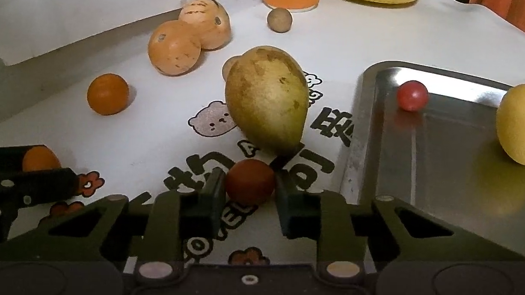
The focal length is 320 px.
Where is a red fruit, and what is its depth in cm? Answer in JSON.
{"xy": [411, 94], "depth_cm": 21.5}
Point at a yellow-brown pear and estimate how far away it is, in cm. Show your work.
Pixel: (266, 89)
Edges: (256, 145), (277, 48)
Size in pixels = sqrt((277 - 256)^2 + (145 - 48)^2) = 99 px
Actual size: about 5.9 cm
Distance = focal length * actual size / size in pixels = 320 * 5.9 / 99 = 19.1 cm
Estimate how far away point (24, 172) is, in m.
0.134
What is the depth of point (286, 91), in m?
0.179
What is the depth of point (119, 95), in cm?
22.4
